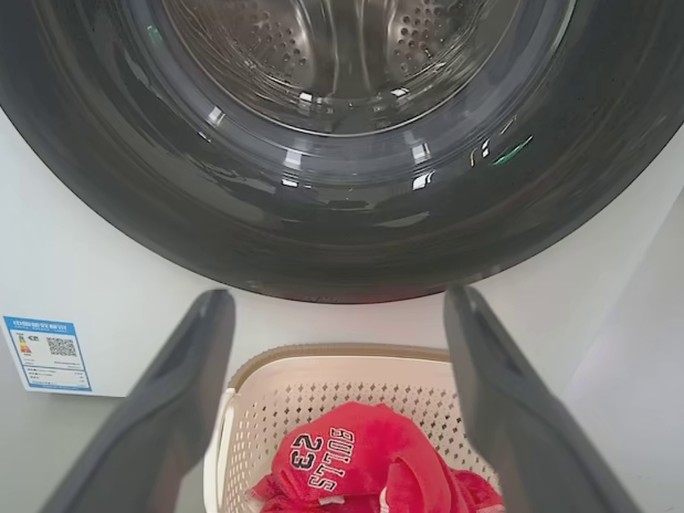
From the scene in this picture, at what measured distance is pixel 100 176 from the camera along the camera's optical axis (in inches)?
15.08

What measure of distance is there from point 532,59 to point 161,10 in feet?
0.841

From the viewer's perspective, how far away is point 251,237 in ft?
1.398

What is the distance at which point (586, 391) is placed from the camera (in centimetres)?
71.3

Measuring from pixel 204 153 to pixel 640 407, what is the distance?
629mm

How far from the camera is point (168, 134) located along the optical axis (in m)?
0.392

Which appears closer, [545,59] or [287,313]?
[545,59]

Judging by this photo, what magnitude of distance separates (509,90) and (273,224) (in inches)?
7.98

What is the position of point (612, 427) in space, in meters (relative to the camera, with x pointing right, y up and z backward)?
(0.327, -0.207, -0.675)

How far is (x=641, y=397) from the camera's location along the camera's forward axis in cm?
72.1

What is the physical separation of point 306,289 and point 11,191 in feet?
0.815

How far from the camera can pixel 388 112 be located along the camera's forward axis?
422 millimetres

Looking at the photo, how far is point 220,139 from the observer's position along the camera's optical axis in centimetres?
41.5

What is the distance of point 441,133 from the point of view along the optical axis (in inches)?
16.43

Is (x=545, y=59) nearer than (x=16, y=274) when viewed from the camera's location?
Yes

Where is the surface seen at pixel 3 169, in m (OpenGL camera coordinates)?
(-0.263, 0.067, -0.414)

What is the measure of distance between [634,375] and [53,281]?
0.720 metres

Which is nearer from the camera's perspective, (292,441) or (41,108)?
(41,108)

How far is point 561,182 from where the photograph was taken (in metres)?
0.388

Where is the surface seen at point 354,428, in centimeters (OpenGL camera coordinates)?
(1.0, -15.4, -49.8)

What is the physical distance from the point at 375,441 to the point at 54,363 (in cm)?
33.4
